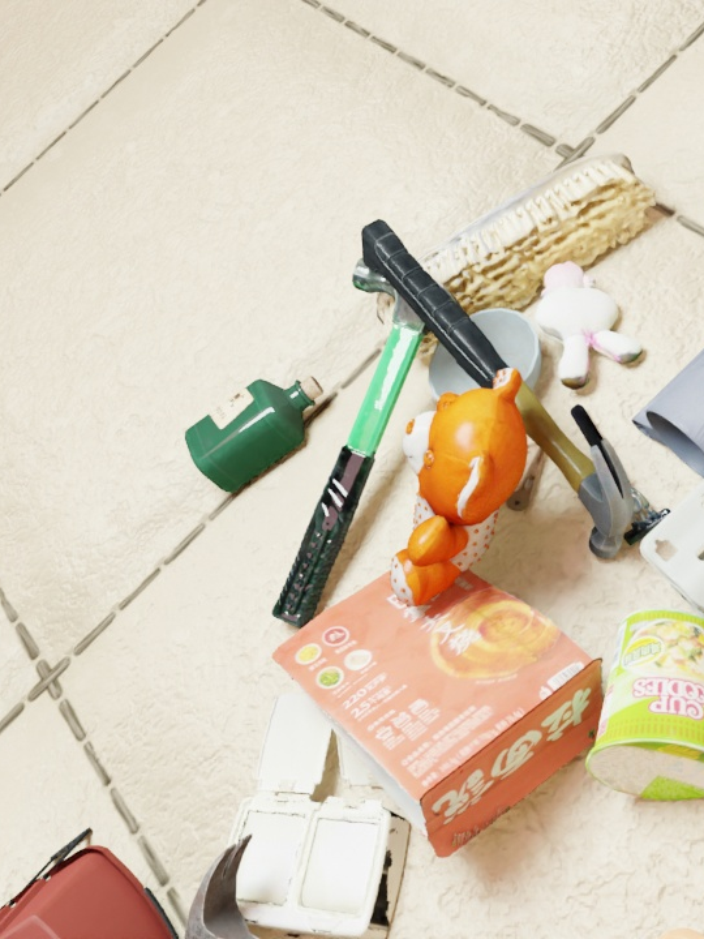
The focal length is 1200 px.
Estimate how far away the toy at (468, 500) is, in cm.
89.2
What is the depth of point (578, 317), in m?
1.02
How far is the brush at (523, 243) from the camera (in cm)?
108.0
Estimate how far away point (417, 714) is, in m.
0.84
